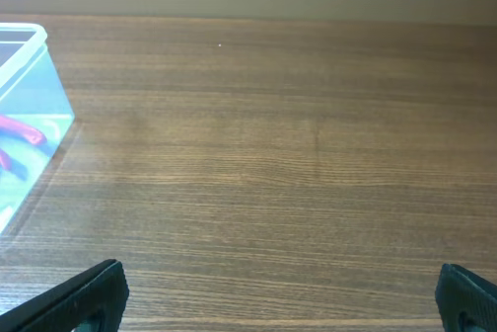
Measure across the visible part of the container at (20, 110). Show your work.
Actual span ≈ 16.4 cm
Opposite edges: (21, 24), (21, 205)
Span in the image = 205 - 24 = 181 px
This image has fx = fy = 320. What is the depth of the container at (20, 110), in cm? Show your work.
Depth = focal length * actual span / span in the image = 320 * 16.4 / 181 = 29.0 cm
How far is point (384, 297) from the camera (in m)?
0.228
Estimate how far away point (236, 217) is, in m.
0.270
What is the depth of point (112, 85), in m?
0.404
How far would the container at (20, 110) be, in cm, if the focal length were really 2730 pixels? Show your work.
Depth = focal length * actual span / span in the image = 2730 * 16.4 / 181 = 247.4 cm
